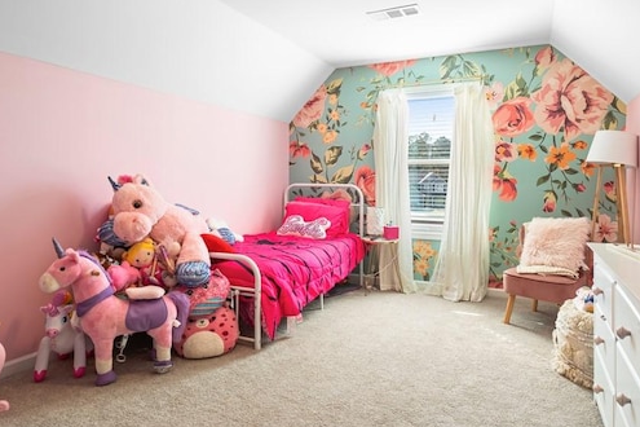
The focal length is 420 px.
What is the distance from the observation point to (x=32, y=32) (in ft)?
7.85

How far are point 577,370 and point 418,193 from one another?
2.38 metres

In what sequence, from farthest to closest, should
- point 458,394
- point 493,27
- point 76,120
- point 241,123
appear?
point 241,123
point 493,27
point 76,120
point 458,394

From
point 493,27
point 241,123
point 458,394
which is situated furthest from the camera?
point 241,123

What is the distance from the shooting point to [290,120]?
4926mm

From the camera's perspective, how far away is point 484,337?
9.97 ft

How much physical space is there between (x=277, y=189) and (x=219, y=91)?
1.40 meters

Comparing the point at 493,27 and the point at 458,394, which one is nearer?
the point at 458,394

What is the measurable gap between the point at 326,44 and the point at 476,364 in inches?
116

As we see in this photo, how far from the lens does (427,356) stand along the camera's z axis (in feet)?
8.95

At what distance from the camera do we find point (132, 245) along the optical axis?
9.25 feet

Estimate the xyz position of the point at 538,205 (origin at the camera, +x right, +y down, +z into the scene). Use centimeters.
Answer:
(203, -8, 378)

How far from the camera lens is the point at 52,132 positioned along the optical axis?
264 centimetres

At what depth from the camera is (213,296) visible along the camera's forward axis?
2.79 metres

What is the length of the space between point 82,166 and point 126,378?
4.47 feet

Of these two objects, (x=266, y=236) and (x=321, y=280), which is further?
(x=266, y=236)

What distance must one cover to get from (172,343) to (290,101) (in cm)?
283

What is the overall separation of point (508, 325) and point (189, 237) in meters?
2.49

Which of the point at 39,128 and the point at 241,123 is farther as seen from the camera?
the point at 241,123

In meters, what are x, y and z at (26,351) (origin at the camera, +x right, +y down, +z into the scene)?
(-1.72, 0.80, 2.62)

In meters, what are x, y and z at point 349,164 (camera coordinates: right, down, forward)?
(0.34, -0.54, 4.60)

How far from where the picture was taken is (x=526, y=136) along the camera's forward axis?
377 centimetres

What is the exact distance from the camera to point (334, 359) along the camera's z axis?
2.71 metres
